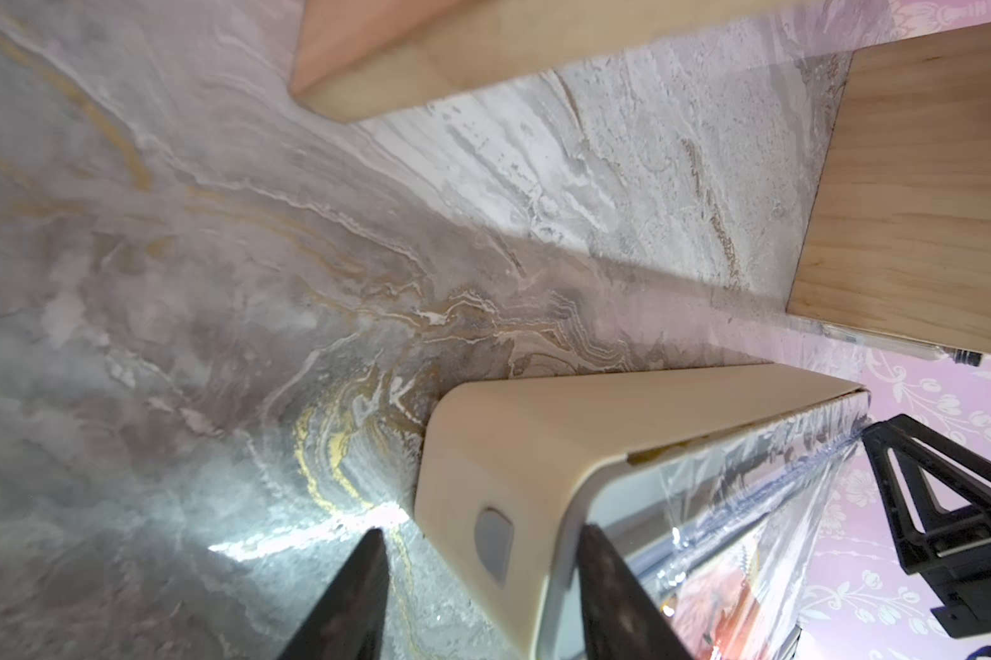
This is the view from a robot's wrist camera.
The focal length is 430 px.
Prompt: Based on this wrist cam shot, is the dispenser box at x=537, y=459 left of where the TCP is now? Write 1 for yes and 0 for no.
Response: 0

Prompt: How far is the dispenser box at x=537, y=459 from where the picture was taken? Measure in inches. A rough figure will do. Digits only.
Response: 4

